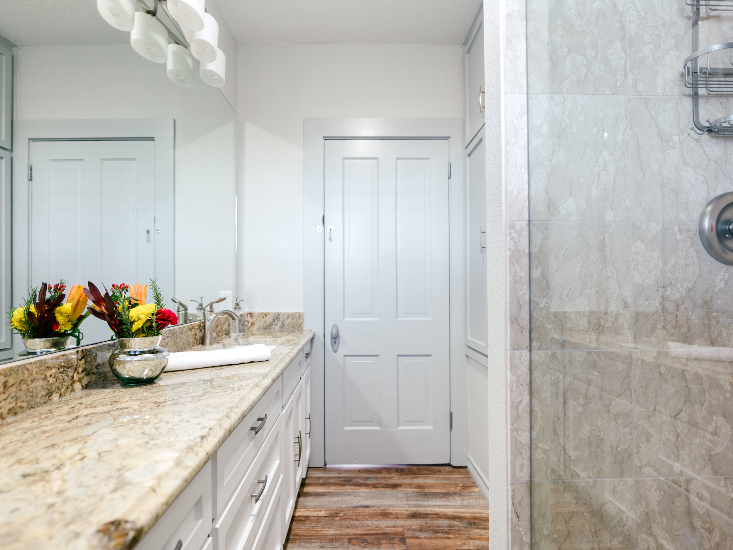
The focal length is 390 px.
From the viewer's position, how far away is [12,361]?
2.84 ft

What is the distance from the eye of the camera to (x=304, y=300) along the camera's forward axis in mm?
2473

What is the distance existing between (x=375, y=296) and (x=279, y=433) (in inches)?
46.6

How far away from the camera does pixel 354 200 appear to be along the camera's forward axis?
2.49 meters

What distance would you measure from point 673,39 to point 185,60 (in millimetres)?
1655

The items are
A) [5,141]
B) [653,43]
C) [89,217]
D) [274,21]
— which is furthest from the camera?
[274,21]

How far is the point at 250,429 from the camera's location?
3.45 feet

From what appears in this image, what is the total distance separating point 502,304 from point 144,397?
93cm

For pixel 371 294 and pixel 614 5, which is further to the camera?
pixel 371 294

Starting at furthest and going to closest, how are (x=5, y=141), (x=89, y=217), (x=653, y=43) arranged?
(x=89, y=217) → (x=5, y=141) → (x=653, y=43)

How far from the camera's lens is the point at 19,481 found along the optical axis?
535mm

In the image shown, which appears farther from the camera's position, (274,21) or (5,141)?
(274,21)

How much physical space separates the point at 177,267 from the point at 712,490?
5.73ft

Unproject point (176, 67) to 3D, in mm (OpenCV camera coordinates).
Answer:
(-734, -802, 1532)

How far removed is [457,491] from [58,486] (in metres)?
2.05

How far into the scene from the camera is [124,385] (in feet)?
3.57

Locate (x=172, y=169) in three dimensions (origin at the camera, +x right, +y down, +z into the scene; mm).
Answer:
(-744, -406, 1527)

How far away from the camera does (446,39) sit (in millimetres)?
2415

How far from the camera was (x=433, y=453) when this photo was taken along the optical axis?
242 centimetres

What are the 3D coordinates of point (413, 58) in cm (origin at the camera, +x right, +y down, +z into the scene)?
(31, -139, 247)

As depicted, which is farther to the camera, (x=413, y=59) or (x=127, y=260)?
(x=413, y=59)

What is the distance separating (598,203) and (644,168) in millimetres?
113

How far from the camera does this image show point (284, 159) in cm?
249
